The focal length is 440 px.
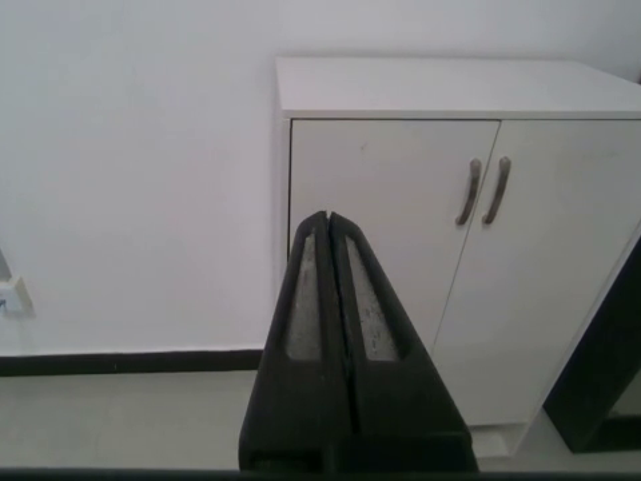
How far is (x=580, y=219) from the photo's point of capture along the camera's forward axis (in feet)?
1.65

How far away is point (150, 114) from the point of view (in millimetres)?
597

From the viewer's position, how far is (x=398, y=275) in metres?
0.51

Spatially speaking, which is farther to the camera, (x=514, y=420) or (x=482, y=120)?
(x=514, y=420)

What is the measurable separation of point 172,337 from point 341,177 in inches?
22.16

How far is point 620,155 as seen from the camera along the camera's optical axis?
1.524ft

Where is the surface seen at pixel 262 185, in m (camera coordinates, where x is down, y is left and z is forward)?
(-0.085, 0.090, 0.676)

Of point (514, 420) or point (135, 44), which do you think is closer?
point (135, 44)

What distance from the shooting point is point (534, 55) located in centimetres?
62.6

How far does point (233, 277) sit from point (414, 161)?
44.0 centimetres

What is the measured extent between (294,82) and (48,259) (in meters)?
0.53

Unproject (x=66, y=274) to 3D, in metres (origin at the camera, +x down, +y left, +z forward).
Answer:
(0.058, 0.434, 0.723)

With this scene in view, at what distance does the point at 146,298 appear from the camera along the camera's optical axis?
77.3 centimetres

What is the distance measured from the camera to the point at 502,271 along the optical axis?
535mm

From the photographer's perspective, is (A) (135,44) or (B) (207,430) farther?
(B) (207,430)

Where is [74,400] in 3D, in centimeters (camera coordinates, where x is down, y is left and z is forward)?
(30.9, 47.7, 81.7)

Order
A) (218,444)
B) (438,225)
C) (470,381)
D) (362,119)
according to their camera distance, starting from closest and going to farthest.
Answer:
(362,119) < (438,225) < (470,381) < (218,444)

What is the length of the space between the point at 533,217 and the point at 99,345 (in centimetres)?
76.9

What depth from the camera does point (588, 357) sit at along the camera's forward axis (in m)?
0.76

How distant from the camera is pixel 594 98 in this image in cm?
46.5

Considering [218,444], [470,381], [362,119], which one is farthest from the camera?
[218,444]

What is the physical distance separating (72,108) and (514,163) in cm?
55.4

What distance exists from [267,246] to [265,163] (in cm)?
15.1
